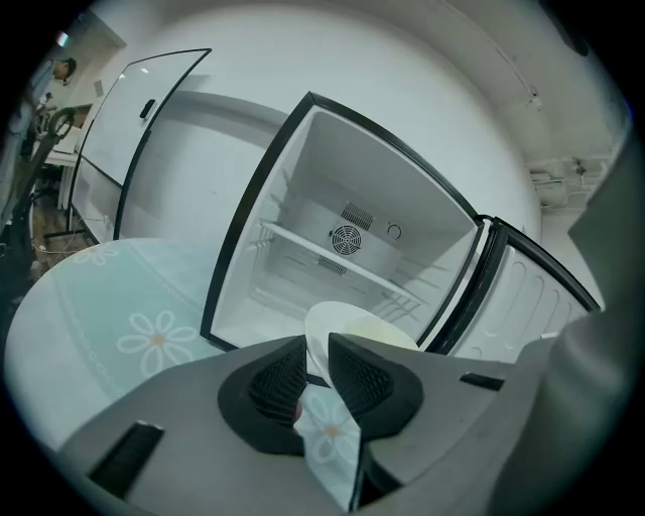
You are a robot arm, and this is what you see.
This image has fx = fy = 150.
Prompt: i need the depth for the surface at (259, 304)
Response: 36.4 cm

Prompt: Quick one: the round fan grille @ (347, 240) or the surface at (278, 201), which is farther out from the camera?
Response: the round fan grille @ (347, 240)

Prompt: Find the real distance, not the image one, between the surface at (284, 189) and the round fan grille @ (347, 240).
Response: 22.1 cm

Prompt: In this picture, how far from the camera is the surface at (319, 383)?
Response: 26.9 cm

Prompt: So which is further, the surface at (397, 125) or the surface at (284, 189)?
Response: the surface at (397, 125)

